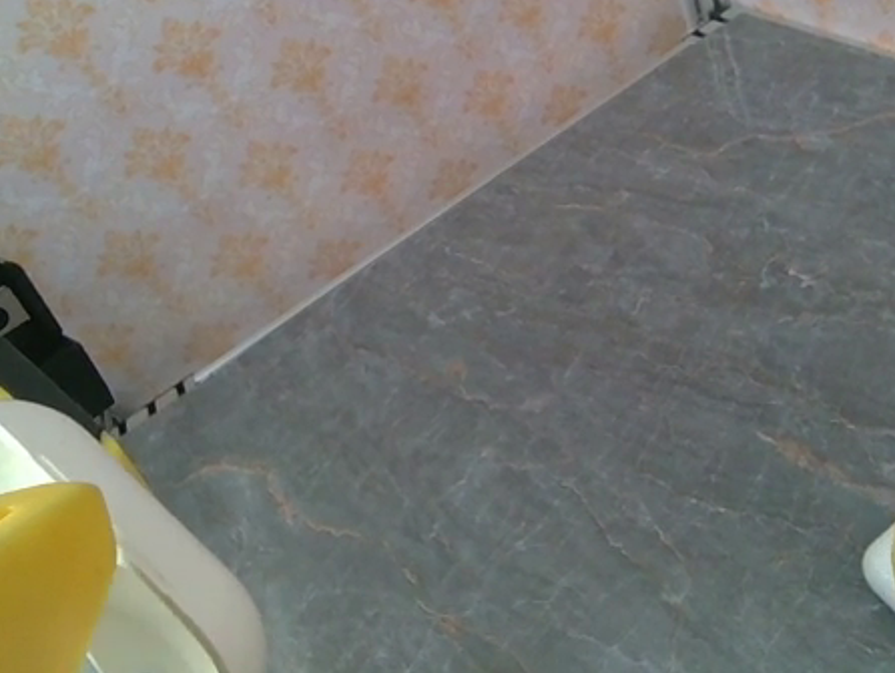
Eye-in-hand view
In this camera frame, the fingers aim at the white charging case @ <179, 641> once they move down.
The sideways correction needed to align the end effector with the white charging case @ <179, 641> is 4.0 cm left.
